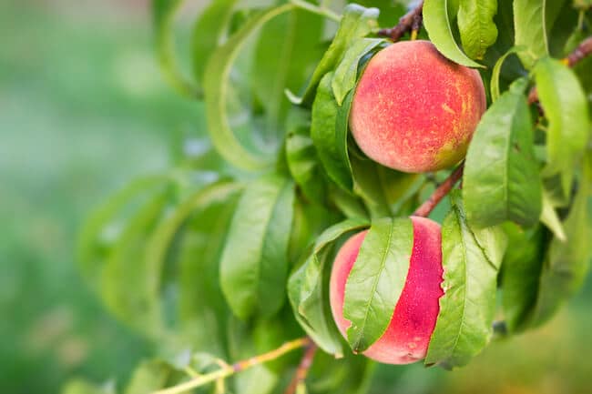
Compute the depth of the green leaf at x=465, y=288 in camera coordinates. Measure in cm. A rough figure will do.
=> About 50cm.
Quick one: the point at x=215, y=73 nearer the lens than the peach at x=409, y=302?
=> No.
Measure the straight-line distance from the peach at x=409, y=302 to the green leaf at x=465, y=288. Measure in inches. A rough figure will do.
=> About 1in.
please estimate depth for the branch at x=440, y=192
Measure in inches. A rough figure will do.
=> About 21in.
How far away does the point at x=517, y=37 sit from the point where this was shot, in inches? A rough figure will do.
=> About 20in.
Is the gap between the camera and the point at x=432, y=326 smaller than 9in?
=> No.
